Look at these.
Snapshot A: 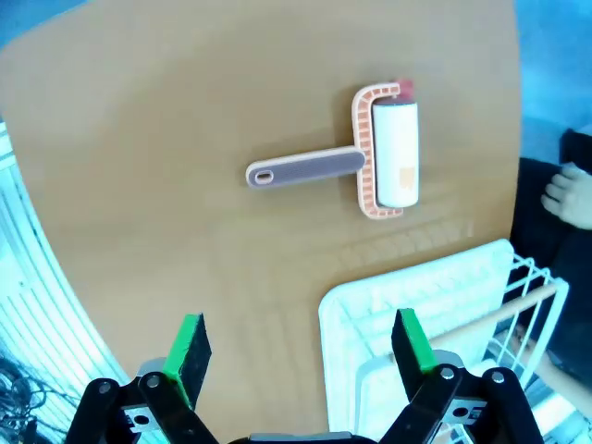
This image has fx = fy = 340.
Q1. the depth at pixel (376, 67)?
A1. Roughly 298 millimetres

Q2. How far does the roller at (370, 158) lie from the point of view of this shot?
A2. Roughly 322 millimetres

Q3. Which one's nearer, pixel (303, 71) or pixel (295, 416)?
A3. Pixel (303, 71)

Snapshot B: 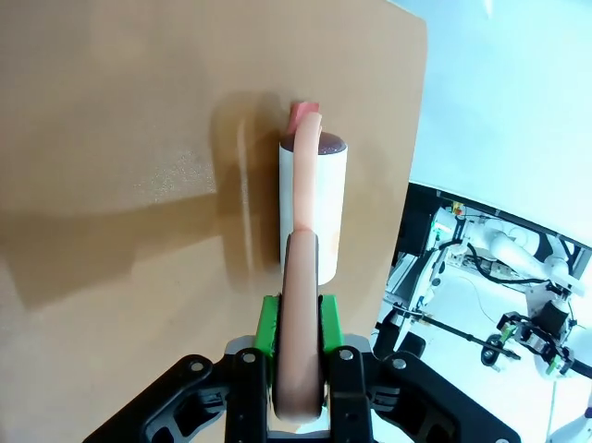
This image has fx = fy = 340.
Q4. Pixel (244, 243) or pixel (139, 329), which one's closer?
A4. Pixel (139, 329)

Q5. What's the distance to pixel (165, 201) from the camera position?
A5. Roughly 148 millimetres

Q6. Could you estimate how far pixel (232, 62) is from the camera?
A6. Roughly 152 millimetres

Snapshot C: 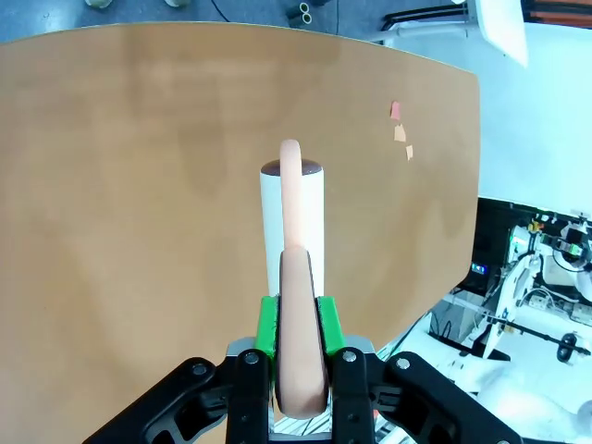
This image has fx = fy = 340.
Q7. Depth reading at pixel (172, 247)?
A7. Roughly 337 millimetres

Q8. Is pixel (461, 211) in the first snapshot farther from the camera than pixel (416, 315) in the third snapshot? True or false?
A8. False

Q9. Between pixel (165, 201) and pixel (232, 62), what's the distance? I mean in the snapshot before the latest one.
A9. Roughly 76 millimetres

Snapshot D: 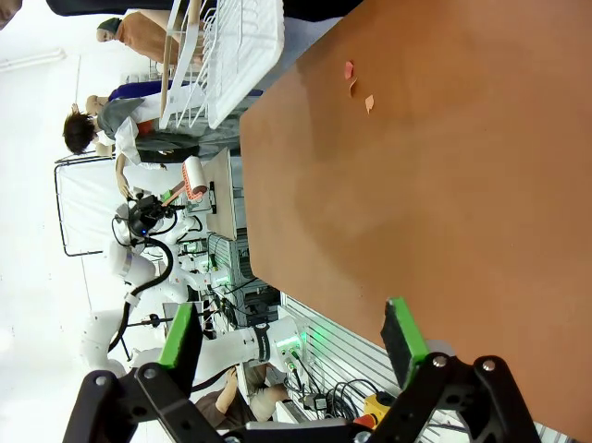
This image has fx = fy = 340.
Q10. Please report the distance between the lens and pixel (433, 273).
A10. Roughly 429 millimetres

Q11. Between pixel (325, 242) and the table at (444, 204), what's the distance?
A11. Roughly 336 millimetres

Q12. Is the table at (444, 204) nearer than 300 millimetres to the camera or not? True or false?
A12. False

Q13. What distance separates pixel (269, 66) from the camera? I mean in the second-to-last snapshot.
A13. Roughly 364 millimetres

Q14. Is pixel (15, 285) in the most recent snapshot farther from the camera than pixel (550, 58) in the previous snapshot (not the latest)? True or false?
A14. True

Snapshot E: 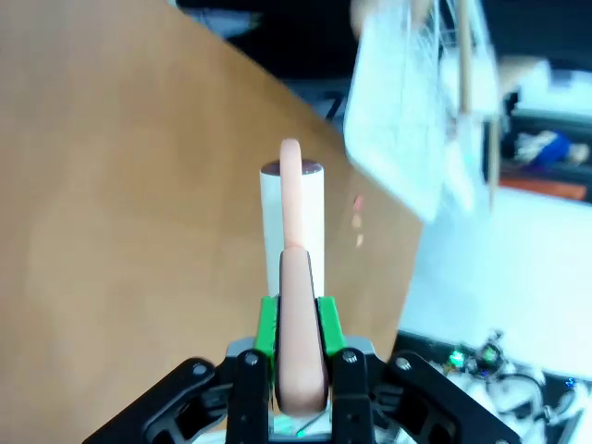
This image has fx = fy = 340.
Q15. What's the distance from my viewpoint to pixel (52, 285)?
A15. Roughly 287 millimetres

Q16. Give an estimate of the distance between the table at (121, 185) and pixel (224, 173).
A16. Roughly 148 millimetres

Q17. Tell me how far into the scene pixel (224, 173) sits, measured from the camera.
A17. Roughly 444 millimetres

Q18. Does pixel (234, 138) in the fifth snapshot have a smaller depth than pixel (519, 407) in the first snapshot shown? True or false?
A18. False

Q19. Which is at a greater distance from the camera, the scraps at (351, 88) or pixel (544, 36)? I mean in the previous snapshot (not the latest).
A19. The scraps at (351, 88)

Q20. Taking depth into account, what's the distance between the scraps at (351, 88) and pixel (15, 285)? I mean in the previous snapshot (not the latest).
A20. Roughly 3875 millimetres

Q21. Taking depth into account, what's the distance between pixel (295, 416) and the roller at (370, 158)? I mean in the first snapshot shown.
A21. Roughly 432 millimetres

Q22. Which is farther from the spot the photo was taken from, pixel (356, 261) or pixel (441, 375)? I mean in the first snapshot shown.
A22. Pixel (356, 261)

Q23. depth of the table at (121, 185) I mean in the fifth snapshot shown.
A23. Roughly 336 millimetres

